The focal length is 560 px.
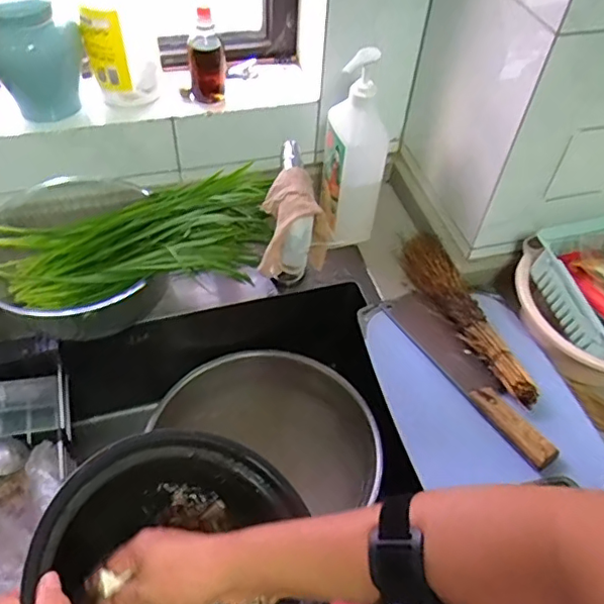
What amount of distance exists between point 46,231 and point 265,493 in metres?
0.466

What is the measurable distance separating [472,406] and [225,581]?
0.385 metres

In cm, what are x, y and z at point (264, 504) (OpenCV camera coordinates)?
(-3.5, 18.8, 52.3)

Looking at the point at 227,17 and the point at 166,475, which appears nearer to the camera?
the point at 166,475

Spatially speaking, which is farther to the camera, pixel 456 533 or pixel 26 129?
pixel 26 129

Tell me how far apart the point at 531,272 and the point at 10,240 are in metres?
0.684

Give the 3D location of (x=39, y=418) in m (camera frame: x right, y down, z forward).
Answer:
(-0.350, 0.156, 0.753)

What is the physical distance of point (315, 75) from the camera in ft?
2.834

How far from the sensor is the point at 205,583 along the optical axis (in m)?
0.392

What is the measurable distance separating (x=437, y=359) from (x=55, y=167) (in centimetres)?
58.8

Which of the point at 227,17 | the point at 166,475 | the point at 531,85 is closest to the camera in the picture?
the point at 166,475

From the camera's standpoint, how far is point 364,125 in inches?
29.44

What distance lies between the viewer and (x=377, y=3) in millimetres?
748

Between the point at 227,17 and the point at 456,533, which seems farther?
the point at 227,17

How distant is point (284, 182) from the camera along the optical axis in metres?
0.585

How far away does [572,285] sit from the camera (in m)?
0.691

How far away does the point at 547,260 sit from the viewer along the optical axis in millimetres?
714

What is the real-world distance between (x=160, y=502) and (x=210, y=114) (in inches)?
20.88

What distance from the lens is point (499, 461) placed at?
624mm

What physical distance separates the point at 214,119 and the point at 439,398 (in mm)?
502

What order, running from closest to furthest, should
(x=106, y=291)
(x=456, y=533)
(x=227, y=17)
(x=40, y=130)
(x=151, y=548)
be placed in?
(x=456, y=533) < (x=151, y=548) < (x=106, y=291) < (x=40, y=130) < (x=227, y=17)

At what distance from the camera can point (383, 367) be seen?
28.22 inches

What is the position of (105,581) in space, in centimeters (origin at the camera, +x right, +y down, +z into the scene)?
(-15.1, 21.5, 43.3)
